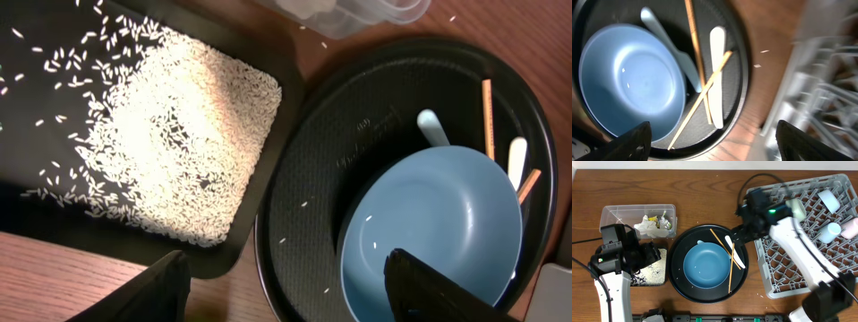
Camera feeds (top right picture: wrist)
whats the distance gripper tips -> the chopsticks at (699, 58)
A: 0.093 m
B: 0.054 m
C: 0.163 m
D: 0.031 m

C

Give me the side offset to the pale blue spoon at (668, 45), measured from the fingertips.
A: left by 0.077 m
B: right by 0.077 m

A

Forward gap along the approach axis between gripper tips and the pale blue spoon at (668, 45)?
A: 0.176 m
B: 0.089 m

A

